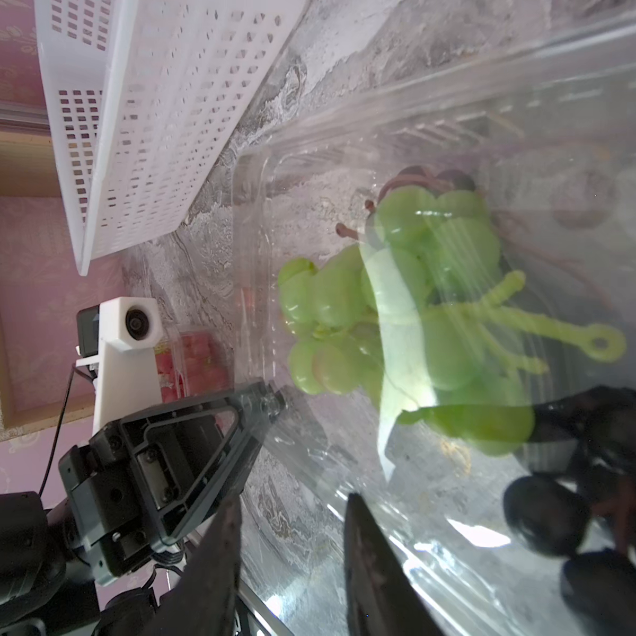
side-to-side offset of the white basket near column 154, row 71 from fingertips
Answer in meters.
Measured left/right from the fingertips, the white basket near column 154, row 71 sits 0.065 meters left.

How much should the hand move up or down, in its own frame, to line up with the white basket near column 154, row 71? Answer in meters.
For the arm to point straight at the white basket near column 154, row 71, its up/down shift in the gripper's frame is 0.108 meters up.

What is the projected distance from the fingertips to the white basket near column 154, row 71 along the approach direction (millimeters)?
The approach-axis offset between the TCP and the white basket near column 154, row 71 is 137 millimeters.

